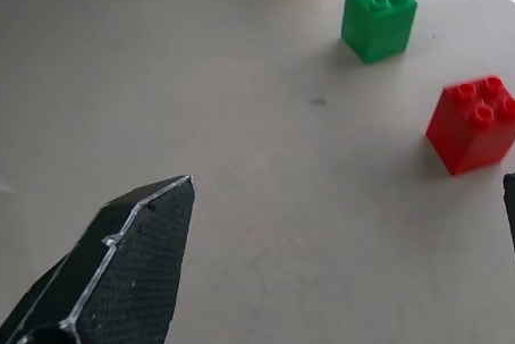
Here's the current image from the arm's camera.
- the red cube at (479, 120) span across (metres): 0.045
- camera-nearest of the green cube at (380, 8) and the red cube at (479, 120): red cube
